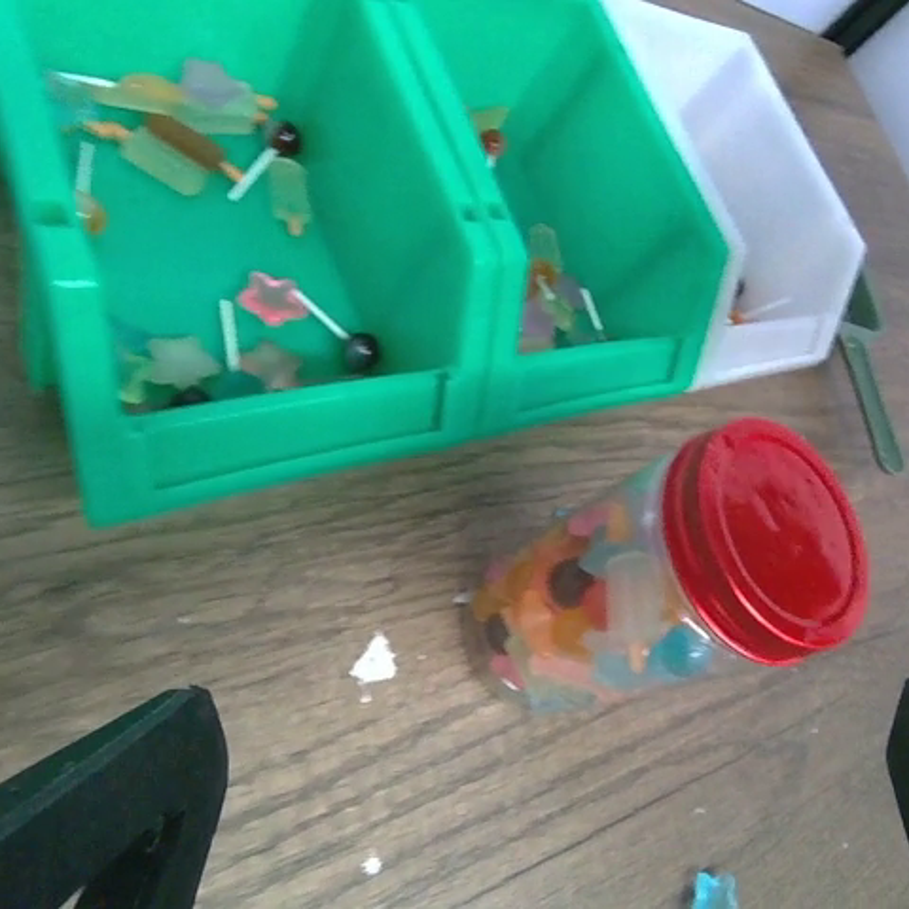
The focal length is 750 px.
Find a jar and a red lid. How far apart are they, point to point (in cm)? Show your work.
Jar: at (720, 557), depth ≈ 17.2 cm
Red lid: at (762, 529), depth ≈ 18.5 cm
Gap across the image ≈ 1.4 cm
Depth gap = 18.5 - 17.2 = 1.3 cm
Distance = √(gap across the image² + depth gap²) = √(1.4² + 1.3²) = 1.9 cm
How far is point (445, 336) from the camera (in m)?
0.244
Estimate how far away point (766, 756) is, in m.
0.321
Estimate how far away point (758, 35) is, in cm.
62.6
